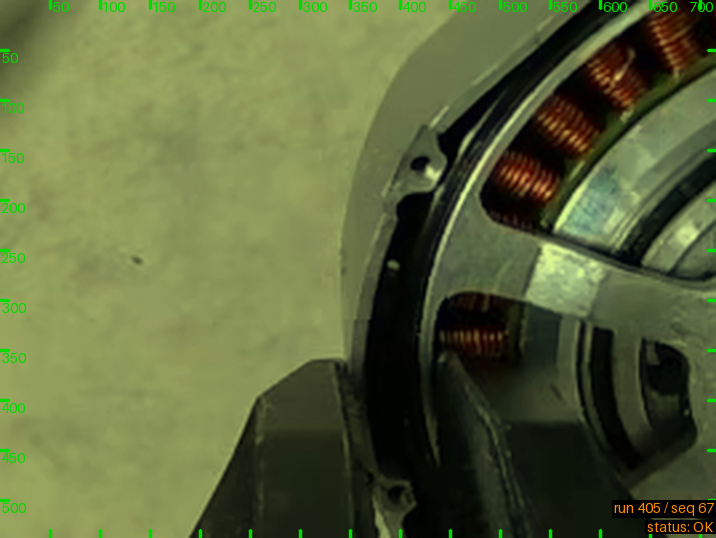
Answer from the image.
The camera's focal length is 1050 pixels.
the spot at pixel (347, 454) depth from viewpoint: 3.0 inches
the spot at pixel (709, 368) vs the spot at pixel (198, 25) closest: The spot at pixel (709, 368)
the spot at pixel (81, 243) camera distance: 8.1 inches
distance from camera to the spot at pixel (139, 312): 7.8 inches
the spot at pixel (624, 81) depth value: 3.5 inches
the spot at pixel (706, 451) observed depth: 3.7 inches
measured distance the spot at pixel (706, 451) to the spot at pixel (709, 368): 0.3 inches
